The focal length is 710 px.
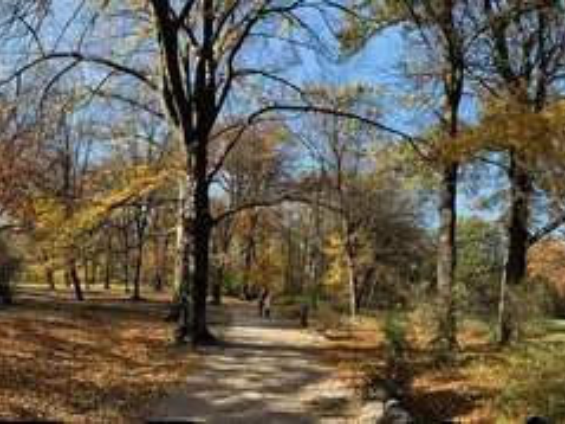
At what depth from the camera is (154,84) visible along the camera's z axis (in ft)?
60.0

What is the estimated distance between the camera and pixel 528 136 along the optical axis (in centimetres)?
1055

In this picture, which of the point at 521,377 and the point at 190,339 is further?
the point at 190,339

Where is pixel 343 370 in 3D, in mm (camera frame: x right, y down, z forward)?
(1240, 3135, 14118)

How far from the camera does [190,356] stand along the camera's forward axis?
50.5 ft

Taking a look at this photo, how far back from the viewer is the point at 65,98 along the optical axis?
18.4m

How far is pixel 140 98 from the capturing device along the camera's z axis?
21.9 meters

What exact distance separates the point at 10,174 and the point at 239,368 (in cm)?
1677

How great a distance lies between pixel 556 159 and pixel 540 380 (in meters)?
3.65

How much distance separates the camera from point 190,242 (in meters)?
17.2

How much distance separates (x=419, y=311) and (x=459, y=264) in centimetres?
3608

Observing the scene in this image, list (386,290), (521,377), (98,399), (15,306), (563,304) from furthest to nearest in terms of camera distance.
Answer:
(563,304) → (386,290) → (15,306) → (98,399) → (521,377)

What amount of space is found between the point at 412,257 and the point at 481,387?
31979 millimetres

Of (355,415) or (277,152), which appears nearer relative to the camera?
(355,415)

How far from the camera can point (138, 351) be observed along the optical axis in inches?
628

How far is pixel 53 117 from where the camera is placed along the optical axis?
1839 cm

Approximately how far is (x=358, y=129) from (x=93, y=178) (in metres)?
6.86

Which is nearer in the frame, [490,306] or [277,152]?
[490,306]

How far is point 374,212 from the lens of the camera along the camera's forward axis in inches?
1371

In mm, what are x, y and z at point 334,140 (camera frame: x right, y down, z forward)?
(2384, -3165, 31929)

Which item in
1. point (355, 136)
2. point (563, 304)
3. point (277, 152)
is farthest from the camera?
point (563, 304)

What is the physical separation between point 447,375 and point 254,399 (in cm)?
399

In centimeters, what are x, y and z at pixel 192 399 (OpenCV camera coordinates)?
(-123, 272, 1086)
